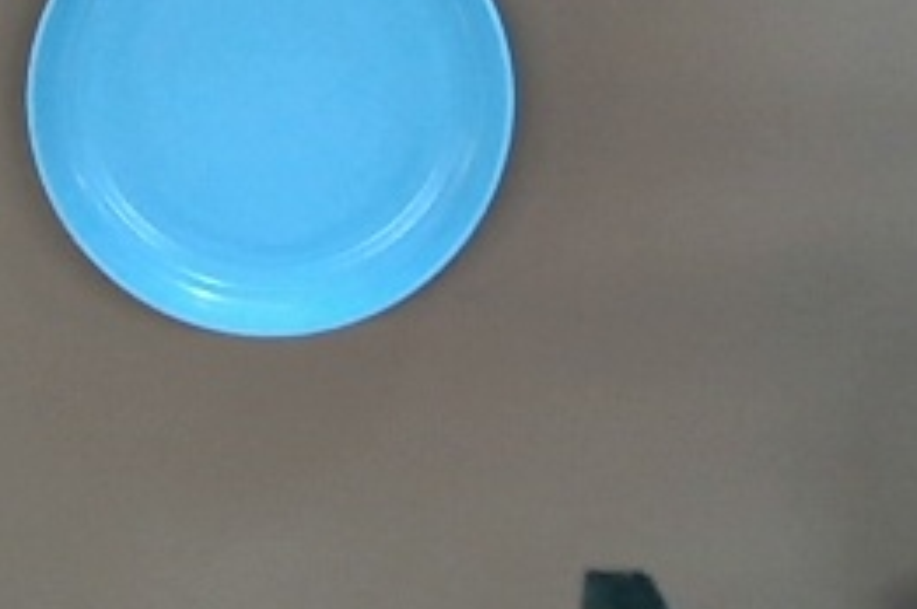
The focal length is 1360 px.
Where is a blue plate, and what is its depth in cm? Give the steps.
Location: (271, 96)
Endpoints: (29, 98), (512, 98)
Size in the image = 512 - 29 = 483 px
Actual size ~ 20.1 cm
Distance from the camera = focal length * actual size / size in the image = 1360 * 20.1 / 483 = 56.6 cm
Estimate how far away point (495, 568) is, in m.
0.631
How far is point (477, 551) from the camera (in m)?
0.629
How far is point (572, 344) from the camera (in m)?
0.608
